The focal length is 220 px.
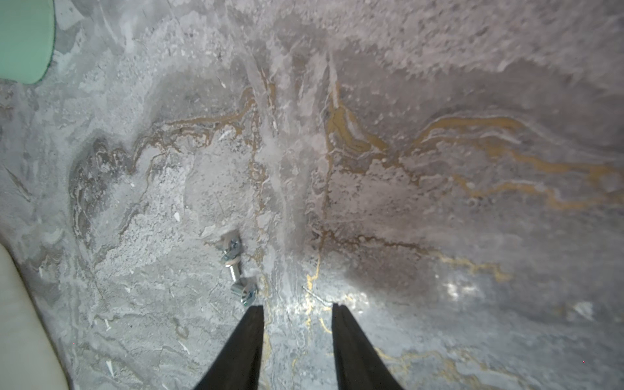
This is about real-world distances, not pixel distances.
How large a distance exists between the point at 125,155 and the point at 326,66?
0.15m

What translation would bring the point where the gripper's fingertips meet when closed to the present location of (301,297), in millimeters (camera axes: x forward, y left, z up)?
(28, 0, -5)

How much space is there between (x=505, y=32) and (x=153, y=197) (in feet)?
0.66

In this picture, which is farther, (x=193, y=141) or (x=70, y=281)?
(x=70, y=281)

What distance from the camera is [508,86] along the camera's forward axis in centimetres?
7.7

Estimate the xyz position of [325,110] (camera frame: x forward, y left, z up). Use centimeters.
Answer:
(10.2, -1.2, 3.6)

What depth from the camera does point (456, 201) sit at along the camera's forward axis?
8.8 centimetres

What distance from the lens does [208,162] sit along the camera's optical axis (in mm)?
132

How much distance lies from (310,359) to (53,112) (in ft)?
0.89

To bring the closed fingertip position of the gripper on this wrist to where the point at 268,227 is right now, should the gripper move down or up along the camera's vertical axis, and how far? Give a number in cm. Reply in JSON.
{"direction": "up", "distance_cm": 3.2}

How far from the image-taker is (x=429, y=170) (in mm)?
90

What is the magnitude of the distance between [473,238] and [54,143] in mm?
310

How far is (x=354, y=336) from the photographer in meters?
0.07

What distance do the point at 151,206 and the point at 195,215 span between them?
0.135ft

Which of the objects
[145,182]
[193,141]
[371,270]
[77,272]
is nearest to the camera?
[371,270]

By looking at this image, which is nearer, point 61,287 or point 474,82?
point 474,82

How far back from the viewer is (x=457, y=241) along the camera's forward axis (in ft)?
0.30

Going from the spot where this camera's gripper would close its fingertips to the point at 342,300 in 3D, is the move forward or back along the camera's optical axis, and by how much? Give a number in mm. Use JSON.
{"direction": "forward", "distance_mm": 19}

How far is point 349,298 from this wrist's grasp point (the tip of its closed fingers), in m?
0.03

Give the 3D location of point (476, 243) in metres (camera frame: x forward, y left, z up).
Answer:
(0.088, -0.072, -0.019)

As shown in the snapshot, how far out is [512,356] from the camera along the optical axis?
0.294ft

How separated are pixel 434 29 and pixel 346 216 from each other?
78 mm

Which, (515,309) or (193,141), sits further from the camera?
(193,141)

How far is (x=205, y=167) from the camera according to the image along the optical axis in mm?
134

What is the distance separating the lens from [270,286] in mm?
130

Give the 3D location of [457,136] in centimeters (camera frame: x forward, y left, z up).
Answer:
(8.5, -6.2, 2.0)

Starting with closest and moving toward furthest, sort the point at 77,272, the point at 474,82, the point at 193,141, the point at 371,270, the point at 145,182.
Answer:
the point at 474,82 < the point at 371,270 < the point at 193,141 < the point at 145,182 < the point at 77,272
